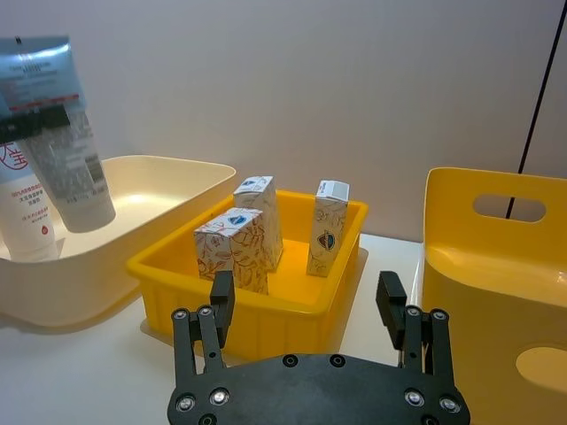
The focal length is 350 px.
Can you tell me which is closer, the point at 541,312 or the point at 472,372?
the point at 541,312

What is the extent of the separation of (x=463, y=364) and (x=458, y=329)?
2.6 cm

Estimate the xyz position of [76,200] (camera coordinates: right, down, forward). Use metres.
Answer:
(-0.199, -0.012, 0.330)

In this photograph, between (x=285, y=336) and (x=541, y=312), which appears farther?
(x=285, y=336)

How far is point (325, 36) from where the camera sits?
1.496ft

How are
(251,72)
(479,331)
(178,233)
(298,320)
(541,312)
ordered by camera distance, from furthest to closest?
(251,72), (178,233), (298,320), (479,331), (541,312)

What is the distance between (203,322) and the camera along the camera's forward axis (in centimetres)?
14.3

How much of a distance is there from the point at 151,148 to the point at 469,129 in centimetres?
51.3

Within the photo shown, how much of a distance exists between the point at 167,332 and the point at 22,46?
26.8 centimetres

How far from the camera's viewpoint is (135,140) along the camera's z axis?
0.636m

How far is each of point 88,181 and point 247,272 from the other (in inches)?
6.93

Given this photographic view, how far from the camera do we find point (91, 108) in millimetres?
647

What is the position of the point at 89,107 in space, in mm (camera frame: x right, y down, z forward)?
(-366, -197, 648)

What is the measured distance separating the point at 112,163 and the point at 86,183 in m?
0.305

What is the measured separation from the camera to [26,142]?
29.4 cm

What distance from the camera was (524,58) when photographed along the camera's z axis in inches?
15.39

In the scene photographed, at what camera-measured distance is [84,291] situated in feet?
1.028

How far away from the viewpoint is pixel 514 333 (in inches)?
7.57

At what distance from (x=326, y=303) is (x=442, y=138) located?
1.015ft

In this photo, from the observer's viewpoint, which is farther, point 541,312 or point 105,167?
point 105,167

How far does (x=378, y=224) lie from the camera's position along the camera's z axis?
1.714 ft

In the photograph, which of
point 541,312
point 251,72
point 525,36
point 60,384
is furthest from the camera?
point 251,72

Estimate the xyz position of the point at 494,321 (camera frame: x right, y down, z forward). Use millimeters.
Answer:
(119, 62, 195)
